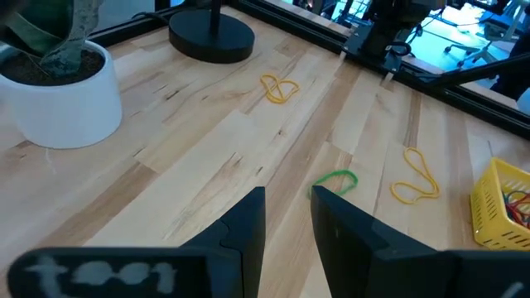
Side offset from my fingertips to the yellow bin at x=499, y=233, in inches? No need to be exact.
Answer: 10 in right
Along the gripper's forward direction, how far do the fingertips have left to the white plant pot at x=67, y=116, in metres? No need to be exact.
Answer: 0.15 m
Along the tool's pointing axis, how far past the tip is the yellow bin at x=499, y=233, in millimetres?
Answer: 144 mm
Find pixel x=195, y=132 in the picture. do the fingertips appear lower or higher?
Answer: lower
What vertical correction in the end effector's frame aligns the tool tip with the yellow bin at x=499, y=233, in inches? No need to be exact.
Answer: 5 in down
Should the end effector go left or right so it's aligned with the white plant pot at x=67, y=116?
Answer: left
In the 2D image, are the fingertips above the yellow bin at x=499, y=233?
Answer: yes
